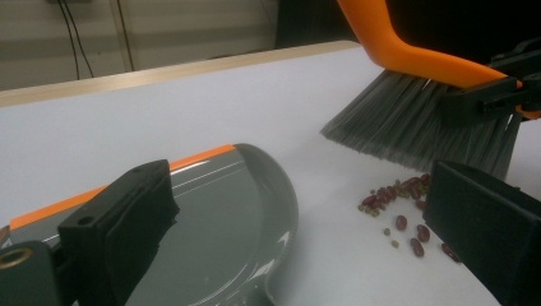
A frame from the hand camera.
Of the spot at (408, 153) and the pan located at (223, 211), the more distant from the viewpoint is the pan located at (223, 211).
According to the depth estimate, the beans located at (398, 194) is 0.252 m from the camera.
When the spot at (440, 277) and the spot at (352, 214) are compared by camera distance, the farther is the spot at (352, 214).
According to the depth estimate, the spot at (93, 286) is 0.060 m from the camera.
